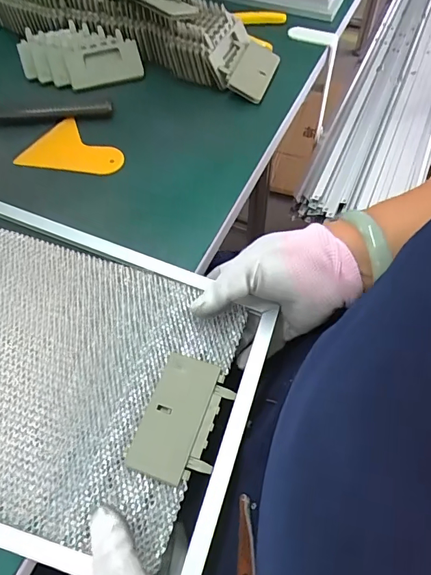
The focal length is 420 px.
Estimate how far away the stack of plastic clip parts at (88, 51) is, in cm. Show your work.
Edge pixels: (21, 63), (136, 44)
Physical size ≈ 14.1 cm
Size in the image = sqrt((136 - 21)^2 + (63 - 44)^2) = 117 px
Depth = focal length * physical size / size in the image = 420 * 14.1 / 117 = 50.6 cm
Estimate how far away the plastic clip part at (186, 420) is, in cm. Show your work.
Edge pixels: (211, 363), (160, 482)
Physical size ≈ 9.2 cm
Size in the image = sqrt((211 - 160)^2 + (482 - 363)^2) = 129 px
Depth = focal length * physical size / size in the image = 420 * 9.2 / 129 = 30.0 cm
